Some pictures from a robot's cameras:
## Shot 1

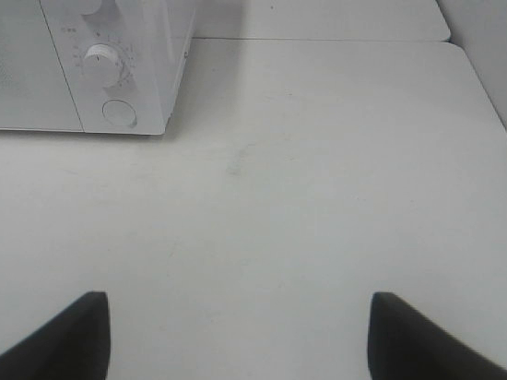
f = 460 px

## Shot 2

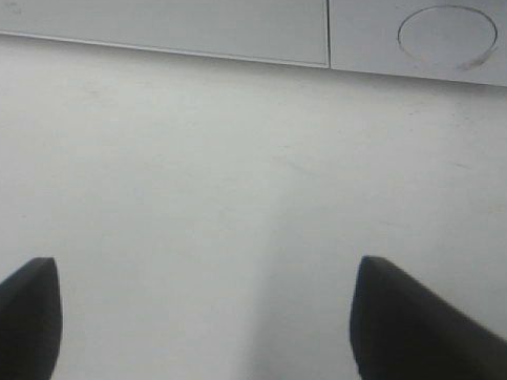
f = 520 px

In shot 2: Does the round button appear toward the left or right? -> Right
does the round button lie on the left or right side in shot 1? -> Left
